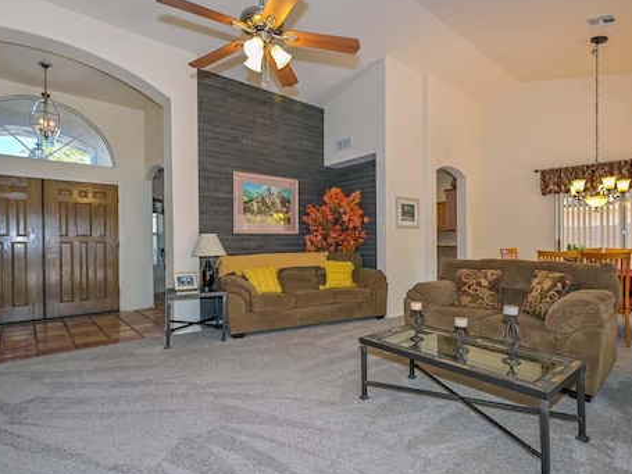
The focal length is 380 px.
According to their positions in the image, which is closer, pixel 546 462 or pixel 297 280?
pixel 546 462

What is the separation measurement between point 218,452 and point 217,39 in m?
4.53

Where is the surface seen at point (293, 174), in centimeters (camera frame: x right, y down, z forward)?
(-34, -102, 624)

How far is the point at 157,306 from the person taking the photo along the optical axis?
6817 mm

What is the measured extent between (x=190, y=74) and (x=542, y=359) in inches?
200

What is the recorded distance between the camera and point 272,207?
599cm

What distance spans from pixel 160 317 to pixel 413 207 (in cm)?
419

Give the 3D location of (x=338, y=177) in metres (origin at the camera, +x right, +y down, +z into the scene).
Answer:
(0.42, -1.05, 6.71)

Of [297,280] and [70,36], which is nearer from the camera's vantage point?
[70,36]

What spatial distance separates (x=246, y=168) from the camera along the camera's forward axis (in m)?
5.73

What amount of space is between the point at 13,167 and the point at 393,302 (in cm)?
571

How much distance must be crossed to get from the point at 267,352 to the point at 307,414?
1498mm

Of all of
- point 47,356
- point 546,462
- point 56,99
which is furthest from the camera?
point 56,99

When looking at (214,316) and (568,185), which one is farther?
(568,185)

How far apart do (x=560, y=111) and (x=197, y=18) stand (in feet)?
19.6

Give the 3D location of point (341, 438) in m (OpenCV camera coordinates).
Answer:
(0.15, 1.13, 2.10)

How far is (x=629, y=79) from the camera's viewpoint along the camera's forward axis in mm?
5708

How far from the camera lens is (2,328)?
5254mm

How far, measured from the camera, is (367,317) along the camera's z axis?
5322mm

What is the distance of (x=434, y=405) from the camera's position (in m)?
2.48

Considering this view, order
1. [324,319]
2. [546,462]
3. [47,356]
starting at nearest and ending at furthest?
[546,462] → [47,356] → [324,319]

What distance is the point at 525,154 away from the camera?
6790 millimetres

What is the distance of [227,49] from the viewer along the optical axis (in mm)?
3092
